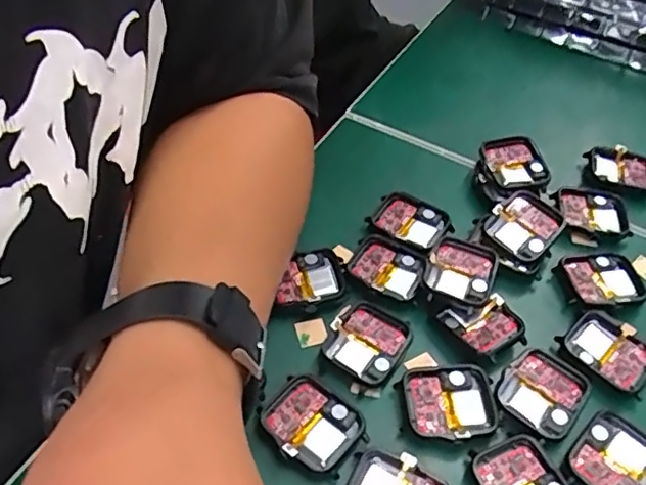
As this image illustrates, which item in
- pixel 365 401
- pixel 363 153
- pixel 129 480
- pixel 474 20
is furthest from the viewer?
pixel 474 20

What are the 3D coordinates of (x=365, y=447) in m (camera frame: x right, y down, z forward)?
(0.020, 0.095, 0.284)

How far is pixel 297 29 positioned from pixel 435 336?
18.7 cm

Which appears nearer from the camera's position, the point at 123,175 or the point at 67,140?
the point at 67,140

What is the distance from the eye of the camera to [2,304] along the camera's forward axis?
0.25 m

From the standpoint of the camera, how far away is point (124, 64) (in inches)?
9.52

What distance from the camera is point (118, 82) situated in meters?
0.24

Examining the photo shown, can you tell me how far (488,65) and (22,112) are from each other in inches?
15.73

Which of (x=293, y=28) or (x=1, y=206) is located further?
(x=293, y=28)

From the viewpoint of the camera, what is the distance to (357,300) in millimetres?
335

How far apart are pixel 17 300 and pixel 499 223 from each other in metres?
0.26

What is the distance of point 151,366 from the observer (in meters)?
0.18

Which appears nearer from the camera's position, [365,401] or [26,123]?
[26,123]

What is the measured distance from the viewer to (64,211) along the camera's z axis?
0.24 meters

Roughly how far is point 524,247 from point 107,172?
0.23 m

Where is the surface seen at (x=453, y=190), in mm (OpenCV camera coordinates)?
(90, -36, 422)

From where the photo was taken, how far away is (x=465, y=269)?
1.124 ft

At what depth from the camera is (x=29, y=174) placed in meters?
0.23

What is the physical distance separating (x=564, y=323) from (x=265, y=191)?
0.18 metres

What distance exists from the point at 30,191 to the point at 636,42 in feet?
1.59

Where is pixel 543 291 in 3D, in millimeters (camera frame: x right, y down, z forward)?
(129, 28, 358)

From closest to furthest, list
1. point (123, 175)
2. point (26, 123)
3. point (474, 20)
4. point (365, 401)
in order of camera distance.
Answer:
1. point (26, 123)
2. point (123, 175)
3. point (365, 401)
4. point (474, 20)

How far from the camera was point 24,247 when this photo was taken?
0.24 metres
